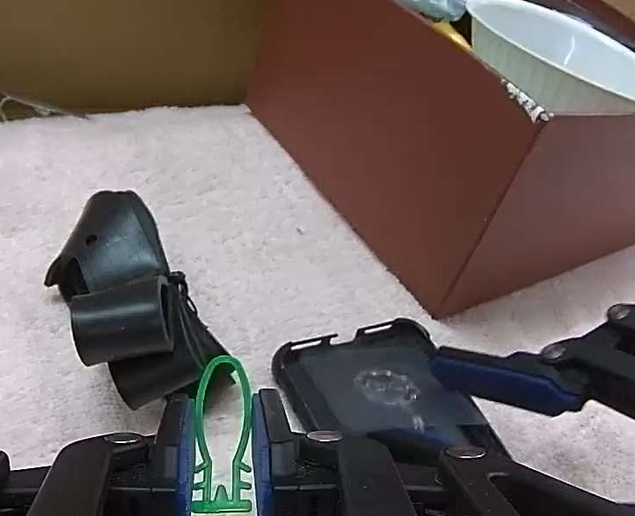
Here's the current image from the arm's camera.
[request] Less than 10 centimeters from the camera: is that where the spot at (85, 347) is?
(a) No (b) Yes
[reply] a
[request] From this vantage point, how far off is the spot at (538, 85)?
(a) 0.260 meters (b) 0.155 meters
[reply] a
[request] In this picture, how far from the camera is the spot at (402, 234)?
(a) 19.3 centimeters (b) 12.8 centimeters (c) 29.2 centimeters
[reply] c
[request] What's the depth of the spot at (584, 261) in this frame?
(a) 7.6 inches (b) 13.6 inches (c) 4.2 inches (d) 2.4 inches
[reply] b
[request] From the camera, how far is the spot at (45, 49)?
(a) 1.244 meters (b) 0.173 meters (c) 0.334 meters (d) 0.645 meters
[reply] c
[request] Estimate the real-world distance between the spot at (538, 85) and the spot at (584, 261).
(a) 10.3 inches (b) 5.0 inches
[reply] b
